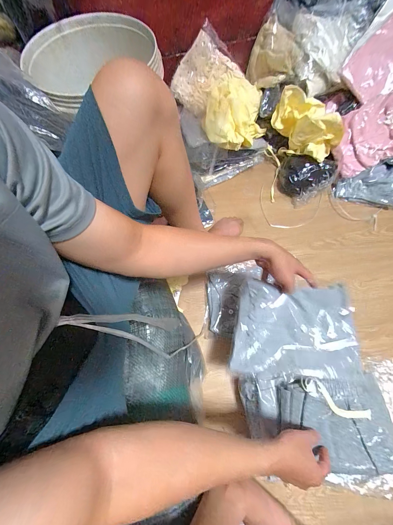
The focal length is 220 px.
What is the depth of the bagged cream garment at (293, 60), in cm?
70.8
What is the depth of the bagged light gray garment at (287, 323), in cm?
47.5
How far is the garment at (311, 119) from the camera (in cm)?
70.2
